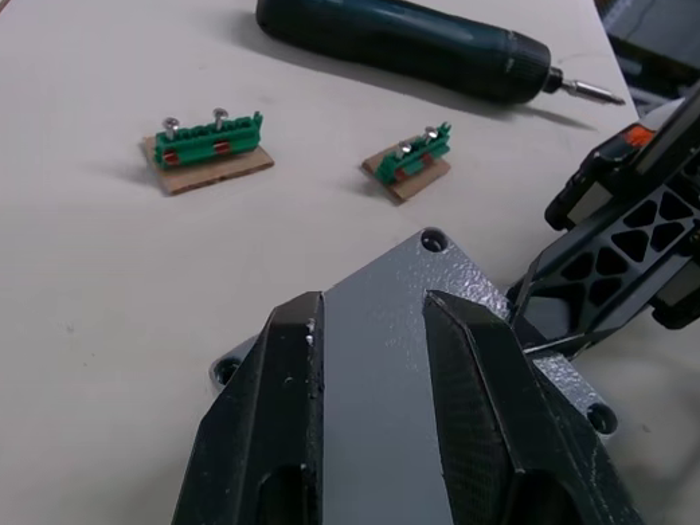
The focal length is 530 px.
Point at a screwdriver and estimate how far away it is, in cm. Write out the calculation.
Pixel: (337, 19)
Endpoints: (432, 81), (450, 15)
Size in the image = √((450 − 432)² + (81 − 15)²) = 68 px
Physical size ≈ 3.6 cm
Distance from the camera = focal length × physical size ÷ size in the image = 530 × 3.6 ÷ 68 = 28.1 cm
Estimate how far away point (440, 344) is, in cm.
8.7
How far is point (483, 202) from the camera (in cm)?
27.3
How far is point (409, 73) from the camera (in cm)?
30.2
